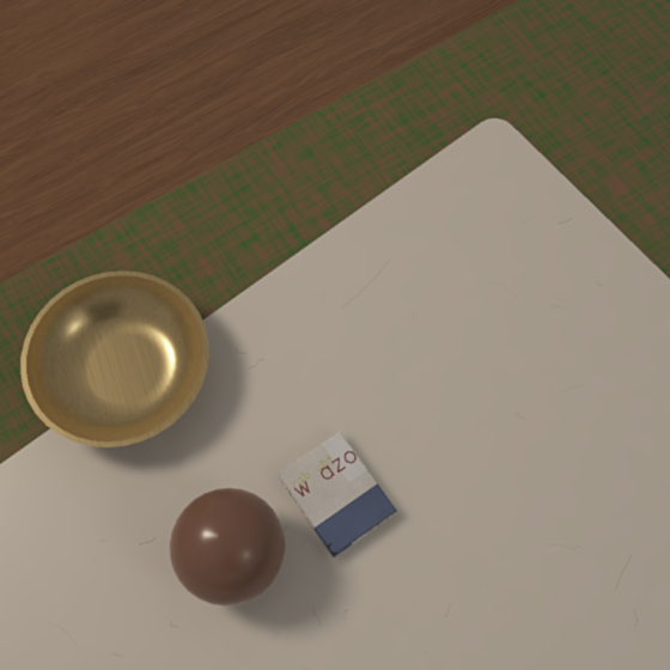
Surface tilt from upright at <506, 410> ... 90 degrees
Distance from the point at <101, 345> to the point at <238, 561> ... 16.9 centimeters
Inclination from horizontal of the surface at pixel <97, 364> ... 0 degrees
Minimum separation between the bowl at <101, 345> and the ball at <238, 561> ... 4.4 centimeters
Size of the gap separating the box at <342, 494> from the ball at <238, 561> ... 1.9 centimeters
